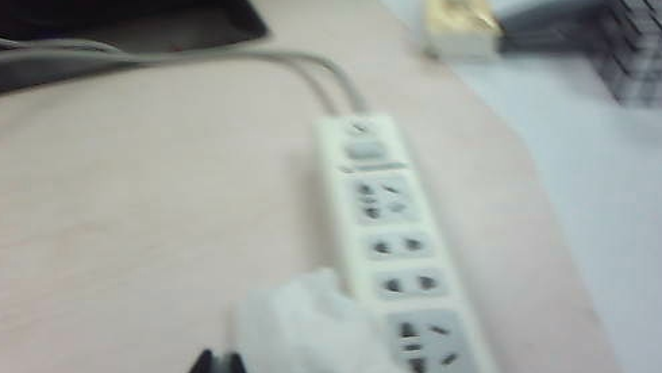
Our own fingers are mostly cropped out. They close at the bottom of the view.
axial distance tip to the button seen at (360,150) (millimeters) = 249
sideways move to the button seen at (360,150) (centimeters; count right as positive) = +5.5
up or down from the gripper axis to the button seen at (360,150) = down
